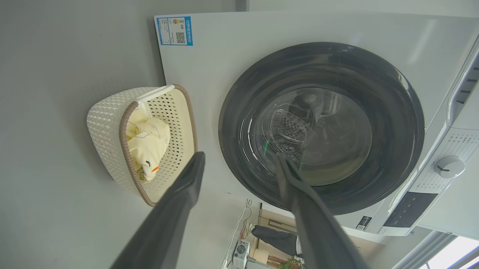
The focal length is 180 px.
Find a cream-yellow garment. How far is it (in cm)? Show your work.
Pixel: (148, 143)
Edges: (138, 169), (157, 118)
Span in the image = √((157 − 138)² + (169 − 118)²) = 54 px
Real span ≈ 14.3 cm
Depth = focal length × real span / span in the image = 180 × 14.3 / 54 = 47.7 cm
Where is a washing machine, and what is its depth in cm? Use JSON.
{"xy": [338, 88], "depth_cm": 39.2}
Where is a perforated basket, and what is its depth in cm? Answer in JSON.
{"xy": [165, 99], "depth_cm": 47.3}
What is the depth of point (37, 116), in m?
0.310
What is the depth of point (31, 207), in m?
0.318
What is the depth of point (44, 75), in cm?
31.1
